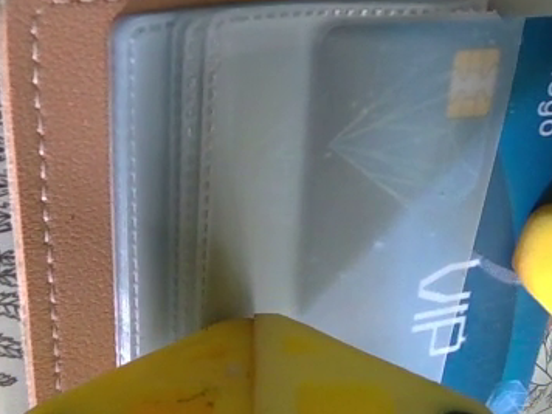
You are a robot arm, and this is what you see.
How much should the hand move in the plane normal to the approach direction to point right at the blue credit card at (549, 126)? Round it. Right 2 in, up 1 in
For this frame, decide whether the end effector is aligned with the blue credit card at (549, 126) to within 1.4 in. No
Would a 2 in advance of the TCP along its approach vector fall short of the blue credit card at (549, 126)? No
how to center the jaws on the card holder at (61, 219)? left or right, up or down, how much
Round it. Left 1 in, up 1 in
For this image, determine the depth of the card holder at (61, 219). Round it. 3 in
